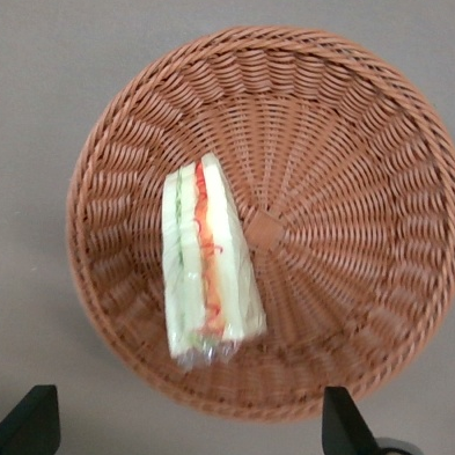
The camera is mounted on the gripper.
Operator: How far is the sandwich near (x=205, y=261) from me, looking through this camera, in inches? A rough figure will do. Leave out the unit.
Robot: 11
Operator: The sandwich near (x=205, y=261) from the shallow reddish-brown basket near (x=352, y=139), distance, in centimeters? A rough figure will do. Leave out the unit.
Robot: 16
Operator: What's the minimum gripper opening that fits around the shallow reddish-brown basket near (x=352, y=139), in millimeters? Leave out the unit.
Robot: 288
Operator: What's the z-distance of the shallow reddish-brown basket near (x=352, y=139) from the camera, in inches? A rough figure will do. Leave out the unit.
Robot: 14
